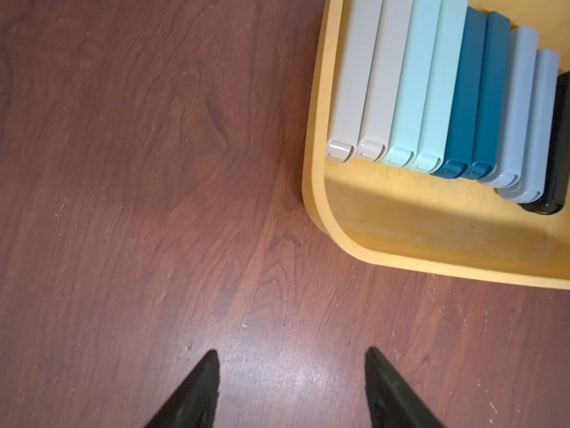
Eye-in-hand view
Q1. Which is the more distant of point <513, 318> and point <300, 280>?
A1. It's point <513, 318>.

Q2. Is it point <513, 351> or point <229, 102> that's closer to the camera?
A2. Point <229, 102> is closer.

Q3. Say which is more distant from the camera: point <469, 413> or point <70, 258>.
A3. Point <469, 413> is farther.

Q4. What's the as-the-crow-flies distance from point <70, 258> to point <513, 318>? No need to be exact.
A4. About 448 millimetres apart.

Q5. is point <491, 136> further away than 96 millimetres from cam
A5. yes

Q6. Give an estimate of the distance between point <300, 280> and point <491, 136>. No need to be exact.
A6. Around 217 millimetres, point to point.

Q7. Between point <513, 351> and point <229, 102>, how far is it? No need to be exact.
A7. roughly 410 millimetres

